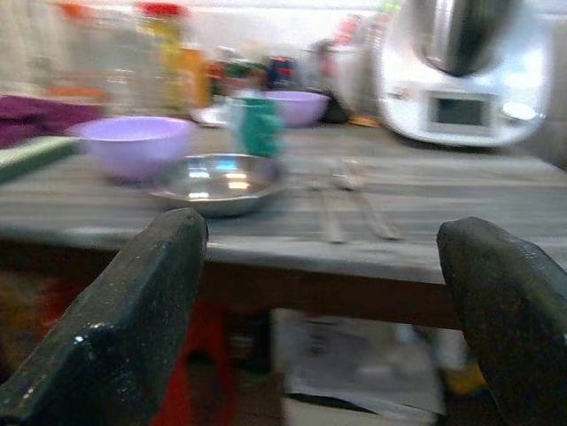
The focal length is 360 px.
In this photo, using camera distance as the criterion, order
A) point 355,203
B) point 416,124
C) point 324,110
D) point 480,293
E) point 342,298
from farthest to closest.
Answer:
point 324,110 → point 416,124 → point 355,203 → point 342,298 → point 480,293

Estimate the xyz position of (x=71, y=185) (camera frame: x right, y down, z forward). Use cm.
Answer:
(-27.1, -2.8, 45.9)

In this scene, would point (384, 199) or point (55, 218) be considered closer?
point (55, 218)

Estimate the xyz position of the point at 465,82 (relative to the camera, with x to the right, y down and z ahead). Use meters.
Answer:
(0.346, -0.237, 0.691)

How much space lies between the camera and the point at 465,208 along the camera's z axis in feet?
1.424

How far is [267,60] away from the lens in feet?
2.931

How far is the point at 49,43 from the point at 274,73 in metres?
0.617

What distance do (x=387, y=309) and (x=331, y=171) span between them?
0.237m

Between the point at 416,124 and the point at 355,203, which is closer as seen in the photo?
the point at 355,203

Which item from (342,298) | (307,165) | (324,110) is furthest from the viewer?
(324,110)

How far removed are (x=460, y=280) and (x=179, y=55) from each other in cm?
81.6

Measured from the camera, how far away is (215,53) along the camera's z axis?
0.847 meters

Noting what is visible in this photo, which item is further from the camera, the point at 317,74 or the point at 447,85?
the point at 317,74

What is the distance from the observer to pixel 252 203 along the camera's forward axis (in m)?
0.389

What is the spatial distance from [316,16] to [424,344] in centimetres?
84.8

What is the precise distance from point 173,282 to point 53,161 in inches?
22.94

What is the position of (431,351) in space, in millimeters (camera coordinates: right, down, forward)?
(351, 344, 859)

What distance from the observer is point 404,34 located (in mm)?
751

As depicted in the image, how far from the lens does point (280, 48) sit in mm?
906

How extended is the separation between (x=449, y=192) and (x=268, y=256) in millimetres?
281

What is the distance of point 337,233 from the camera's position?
14.43 inches

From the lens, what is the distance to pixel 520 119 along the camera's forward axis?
64.5 centimetres

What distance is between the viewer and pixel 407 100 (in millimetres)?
692
